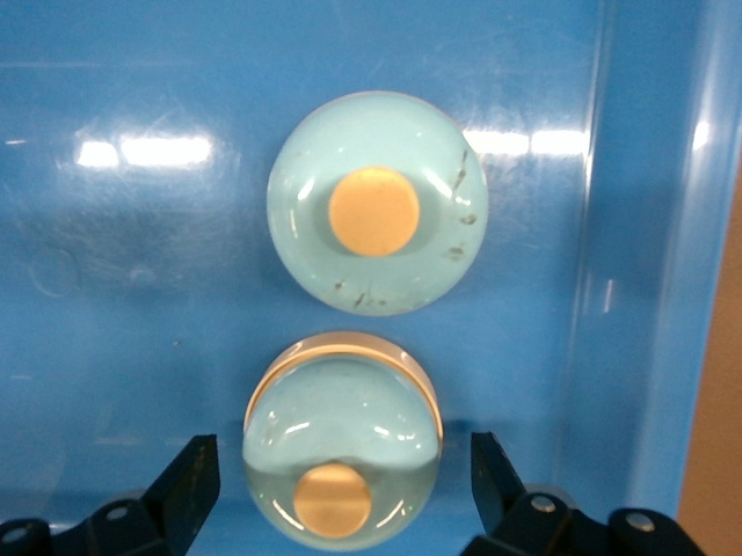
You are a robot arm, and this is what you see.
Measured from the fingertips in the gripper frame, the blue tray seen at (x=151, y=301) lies 64 mm left, 54 mm up and 8 mm back.
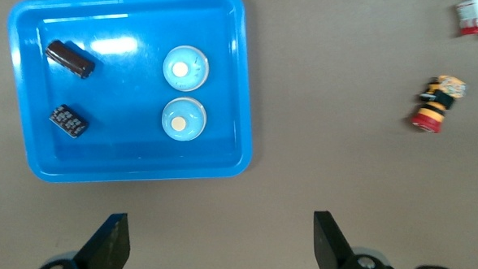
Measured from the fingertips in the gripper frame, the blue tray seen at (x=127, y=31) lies 153 mm left, 130 mm up and 310 mm forward.
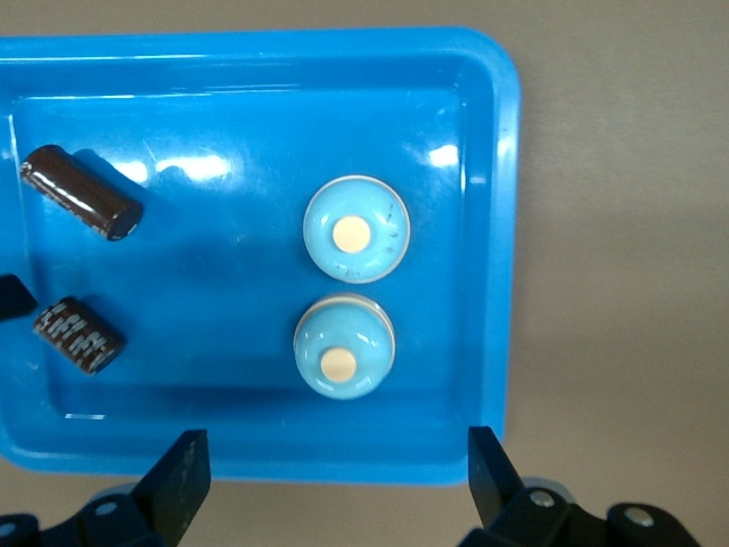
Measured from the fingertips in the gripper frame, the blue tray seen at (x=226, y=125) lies 75 mm left, 138 mm up and 123 mm forward.
